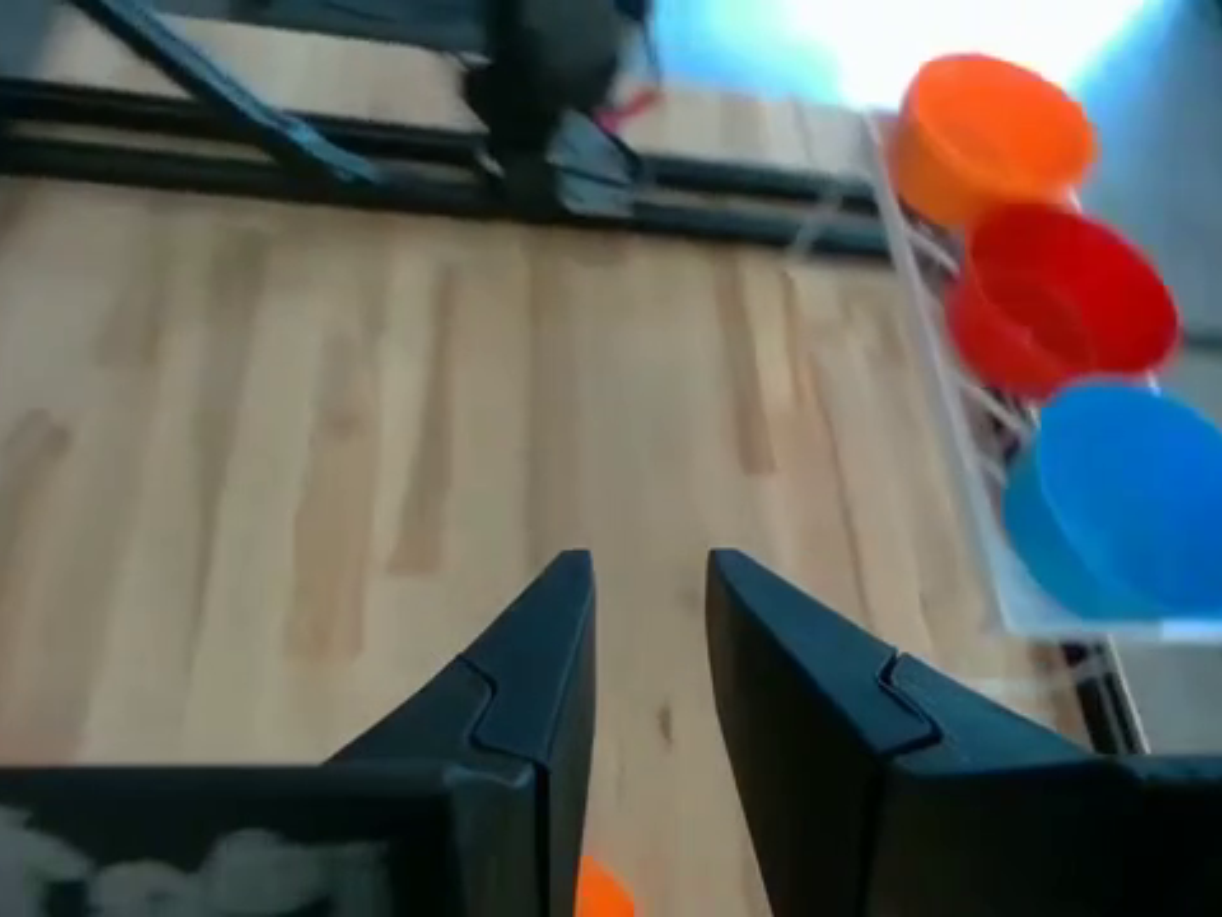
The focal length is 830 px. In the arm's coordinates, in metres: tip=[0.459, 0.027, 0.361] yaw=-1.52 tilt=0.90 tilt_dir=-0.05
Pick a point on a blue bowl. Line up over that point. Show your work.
Blue bowl: at (1139, 510)
Going straight down, the gripper lands at: (516, 856)
Error right in the picture: about 0.298 m
Error up in the picture: about 0.150 m
Picture right, in the arm's axes = (cos(yaw), sin(yaw)) = (cos(-1.52), sin(-1.52)) = (0.051, -0.999)
Picture up, in the arm's axes = (-sin(yaw), cos(yaw)) = (0.999, 0.051)
Move = error right * picture right + error up * picture up = 0.298 * (0.051, -0.999) + 0.150 * (0.999, 0.051) = (0.165, -0.290) m
Target = tip + move = (0.459, 0.027) + (0.165, -0.290) = (0.624, -0.263) m
Distance to move = sqrt(0.165^2 + (-0.290)^2) = 0.334 m
Lined up already (within 0.02 m)? 0.334 >= 0.02, so no
